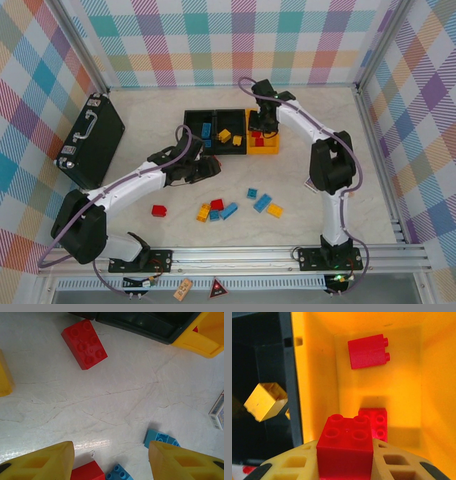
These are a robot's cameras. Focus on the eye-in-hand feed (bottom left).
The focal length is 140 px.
**Next, the distance between the printed card at (217, 411) and the spot at pixel (36, 459). (Unit: cm)**
~39.7 centimeters

**How far does the loose red lego at (84, 344) sit from the spot at pixel (25, 362) in cm?**
Somewhere around 6.5 centimeters.

**Depth reading at the loose red lego at (84, 344) in cm?**
Roughly 15.1 centimeters.

